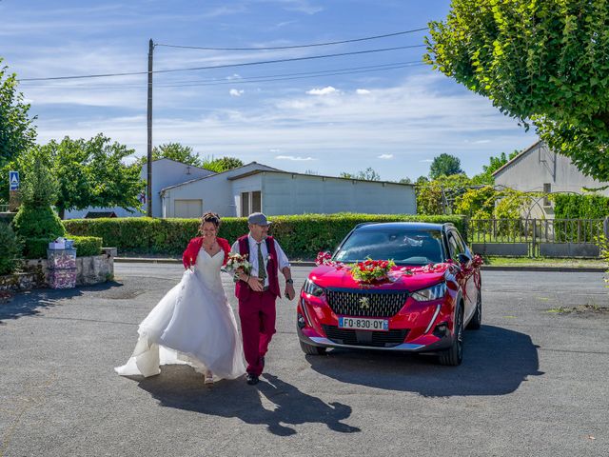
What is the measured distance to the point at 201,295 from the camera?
682 cm

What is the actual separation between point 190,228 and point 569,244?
14.7 m

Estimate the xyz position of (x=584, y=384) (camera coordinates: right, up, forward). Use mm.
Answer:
(2911, -1616, 6734)

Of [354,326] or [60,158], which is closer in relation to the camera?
[354,326]

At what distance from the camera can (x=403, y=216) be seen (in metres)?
24.6

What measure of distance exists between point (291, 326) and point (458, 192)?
32.0 meters

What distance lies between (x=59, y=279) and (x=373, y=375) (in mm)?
9674

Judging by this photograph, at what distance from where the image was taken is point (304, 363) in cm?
765

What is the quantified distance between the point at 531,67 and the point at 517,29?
731 millimetres

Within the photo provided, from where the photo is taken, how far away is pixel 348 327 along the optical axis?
7.26 m

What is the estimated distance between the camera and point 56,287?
47.3ft

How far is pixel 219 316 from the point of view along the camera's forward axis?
268 inches

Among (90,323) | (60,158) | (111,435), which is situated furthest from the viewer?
(60,158)

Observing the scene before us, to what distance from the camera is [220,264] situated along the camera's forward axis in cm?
698

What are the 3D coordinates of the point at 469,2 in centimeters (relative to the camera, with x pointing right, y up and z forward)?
(283, 388, 1113)

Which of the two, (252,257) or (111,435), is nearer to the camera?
(111,435)

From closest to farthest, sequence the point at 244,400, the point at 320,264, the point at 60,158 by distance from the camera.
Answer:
the point at 244,400, the point at 320,264, the point at 60,158

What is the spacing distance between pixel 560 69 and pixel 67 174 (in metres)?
30.0

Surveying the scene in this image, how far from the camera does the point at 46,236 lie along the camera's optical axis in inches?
595

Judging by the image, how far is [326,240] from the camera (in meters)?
24.7

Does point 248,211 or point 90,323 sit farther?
point 248,211

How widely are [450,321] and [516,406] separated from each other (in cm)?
143

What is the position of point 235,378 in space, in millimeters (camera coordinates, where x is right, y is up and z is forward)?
(-729, -1583, 6848)
